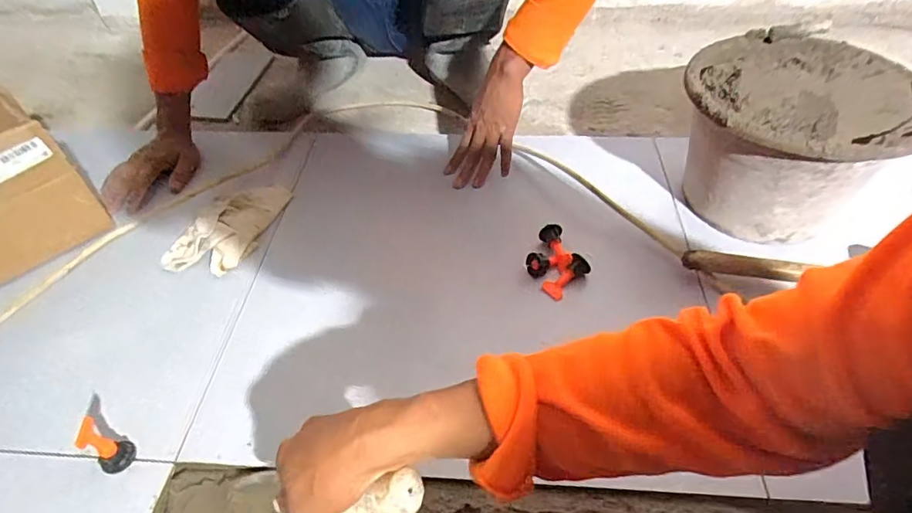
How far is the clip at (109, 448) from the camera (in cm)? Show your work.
Endpoints: (79, 427), (133, 462)
Real span ≈ 6.5 cm
Span in the image = sqrt((133 - 79)^2 + (462 - 427)^2) = 64 px
Focal length ≈ 510 px
Depth = focal length * real span / span in the image = 510 * 6.5 / 64 = 51.8 cm
